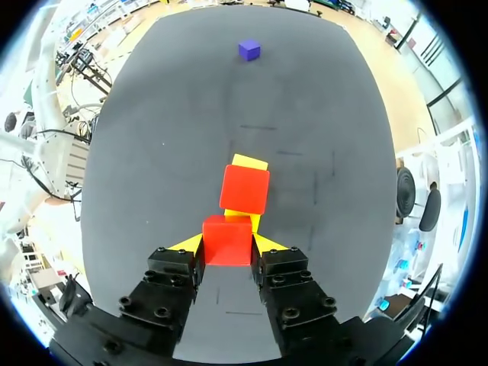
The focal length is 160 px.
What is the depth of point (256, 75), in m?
0.24
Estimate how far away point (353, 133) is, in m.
0.22
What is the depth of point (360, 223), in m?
0.20
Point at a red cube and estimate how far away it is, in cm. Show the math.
Position in the image: (228, 237)
Opposite edges: (203, 240), (252, 240)
Apparent span = 252 - 203 = 49 px
Actual span ≈ 3.2 cm
Depth = focal length * actual span / apparent span = 160 * 3.2 / 49 = 10.4 cm
